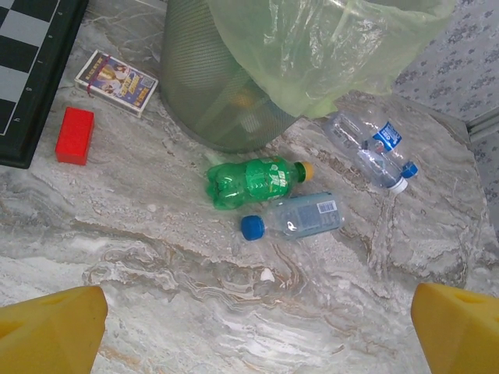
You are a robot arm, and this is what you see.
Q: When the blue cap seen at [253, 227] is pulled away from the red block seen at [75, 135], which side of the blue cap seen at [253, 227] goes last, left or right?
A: left
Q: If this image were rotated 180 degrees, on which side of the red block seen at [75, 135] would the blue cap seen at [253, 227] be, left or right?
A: left
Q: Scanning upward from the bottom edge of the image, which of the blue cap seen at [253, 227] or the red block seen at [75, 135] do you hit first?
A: the blue cap
